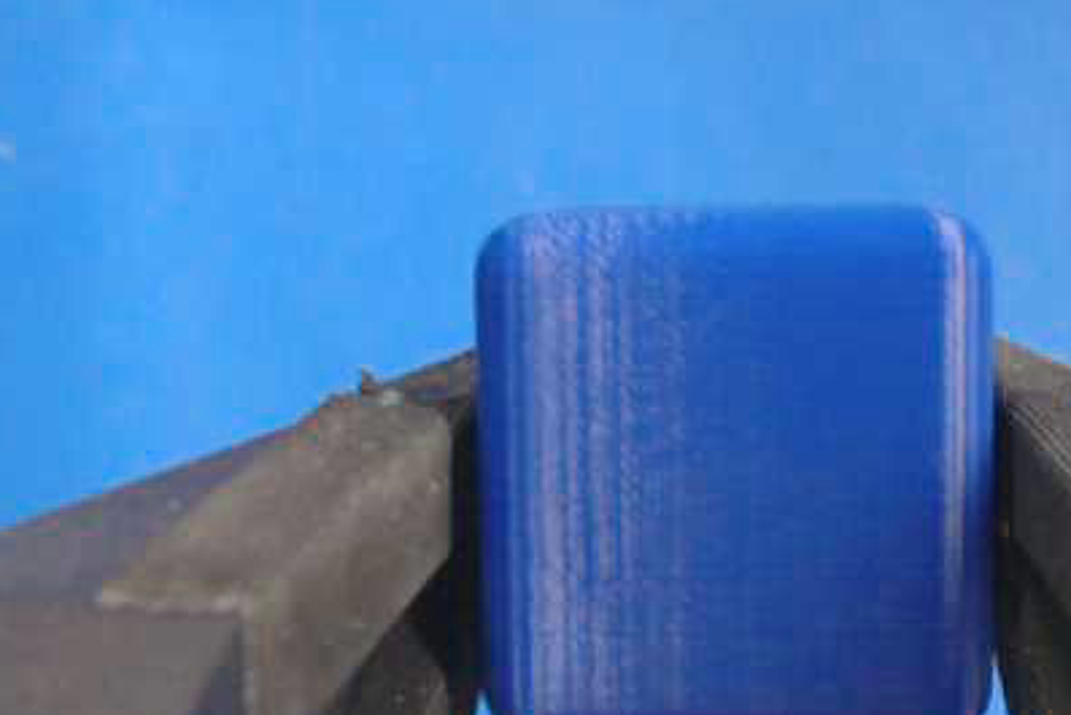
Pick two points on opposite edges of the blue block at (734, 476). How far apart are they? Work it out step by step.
Physical size: about 3.8 cm
Endpoints: (481, 476), (991, 476)
Size in pixels = 991 - 481 = 510 px
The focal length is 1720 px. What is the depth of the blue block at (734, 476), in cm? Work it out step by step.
Distance = focal length * physical size / size in pixels = 1720 * 3.8 / 510 = 12.8 cm
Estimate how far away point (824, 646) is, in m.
0.126
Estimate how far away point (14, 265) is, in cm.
34.9
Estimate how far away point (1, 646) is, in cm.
9.1
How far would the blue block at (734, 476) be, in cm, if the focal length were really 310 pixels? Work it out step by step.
Distance = focal length * physical size / size in pixels = 310 * 3.8 / 510 = 2.3 cm
